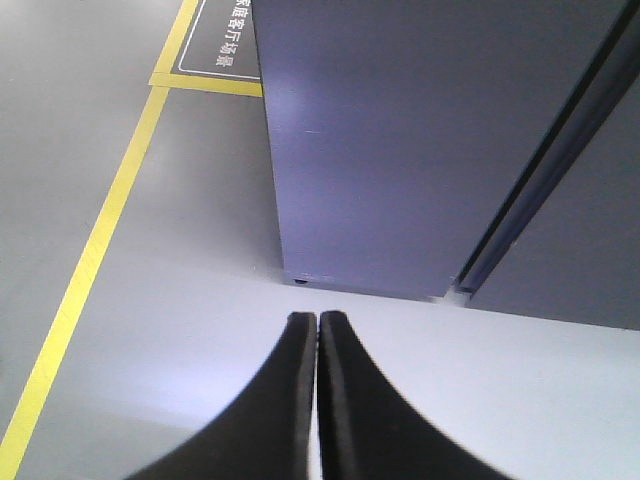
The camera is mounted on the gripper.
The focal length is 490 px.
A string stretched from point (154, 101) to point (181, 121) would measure 0.121 metres.
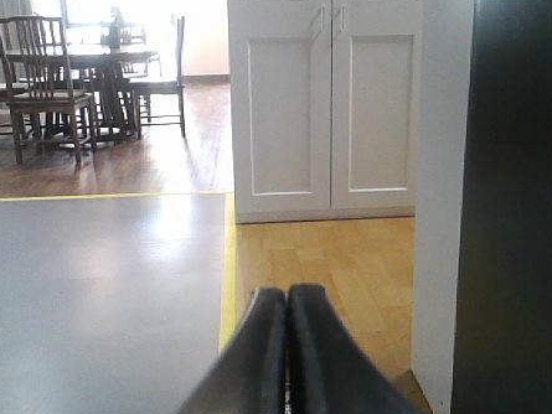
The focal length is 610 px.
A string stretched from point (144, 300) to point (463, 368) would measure 1.205 metres.
